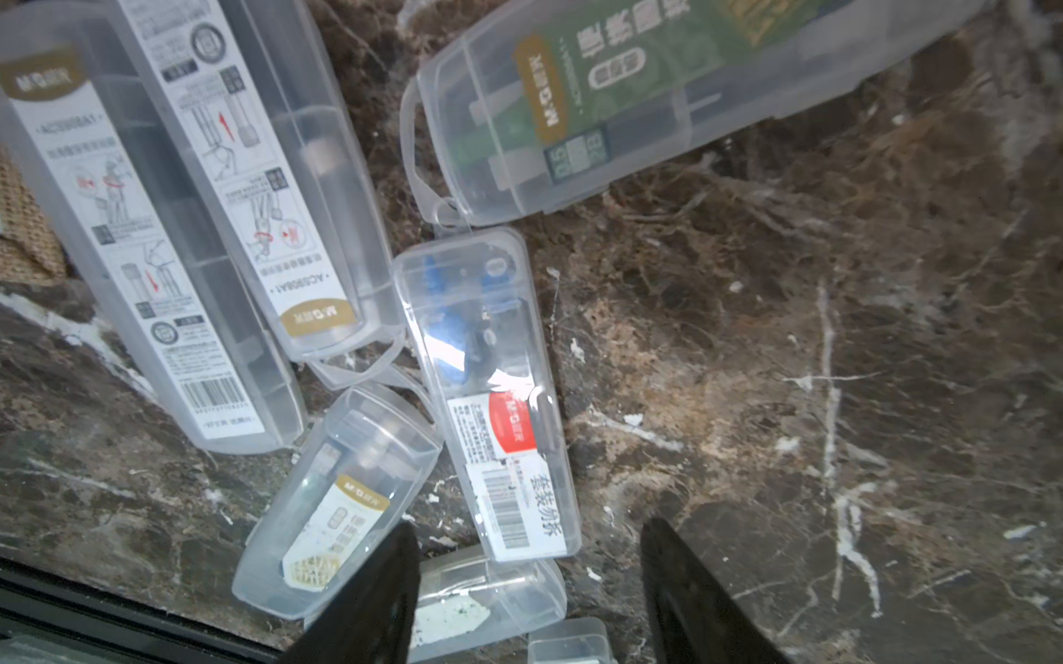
What's the camera depth reading for the red-labelled case? [mm] 128
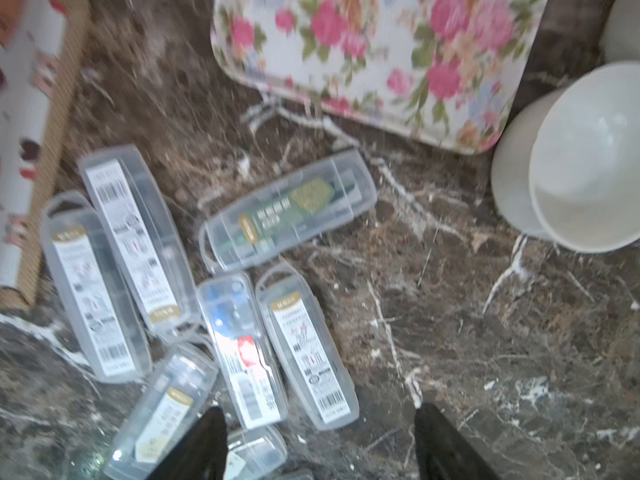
What's the camera depth reading for the green-labelled case? [mm] 214
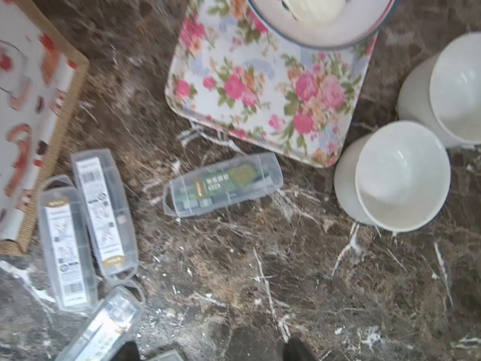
What's the camera depth reading for the green-labelled compass set case? [mm] 279
